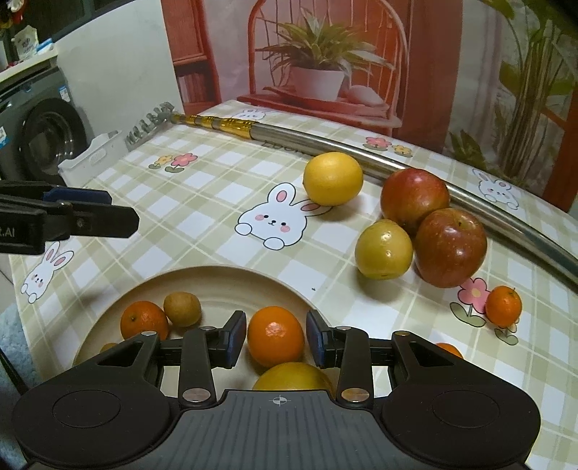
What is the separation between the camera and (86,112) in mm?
1049

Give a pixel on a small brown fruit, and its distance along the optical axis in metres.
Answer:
(182, 309), 0.180 metres

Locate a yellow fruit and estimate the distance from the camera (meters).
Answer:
(292,376), 0.122 meters

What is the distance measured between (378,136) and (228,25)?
53.6 cm

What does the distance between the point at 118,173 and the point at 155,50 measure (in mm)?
1016

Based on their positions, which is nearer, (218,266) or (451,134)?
(218,266)

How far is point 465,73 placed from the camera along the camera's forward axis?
1.178 ft

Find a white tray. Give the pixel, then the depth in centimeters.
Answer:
[94,155], 92.2 centimeters

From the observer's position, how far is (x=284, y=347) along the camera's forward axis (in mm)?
135

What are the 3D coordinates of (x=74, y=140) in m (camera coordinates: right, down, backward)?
(-1.070, -0.592, -1.026)

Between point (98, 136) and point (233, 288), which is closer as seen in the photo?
point (233, 288)

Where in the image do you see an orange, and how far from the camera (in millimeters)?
(276,334), 137 millimeters

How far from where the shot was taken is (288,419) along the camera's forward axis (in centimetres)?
4.8

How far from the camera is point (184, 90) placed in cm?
76.6

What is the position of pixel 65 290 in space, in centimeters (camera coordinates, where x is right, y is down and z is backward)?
(-23.8, 4.2, -23.1)

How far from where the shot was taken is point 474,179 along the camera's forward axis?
0.307 metres

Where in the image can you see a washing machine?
(43, 141)

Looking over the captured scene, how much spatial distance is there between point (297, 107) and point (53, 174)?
3.621 feet

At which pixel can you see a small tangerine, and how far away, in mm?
(503, 306), 155 mm

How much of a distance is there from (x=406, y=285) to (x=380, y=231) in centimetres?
5.6

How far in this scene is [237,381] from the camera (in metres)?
0.163

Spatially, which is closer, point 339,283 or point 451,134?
point 339,283

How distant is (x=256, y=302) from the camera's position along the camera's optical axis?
0.637 ft
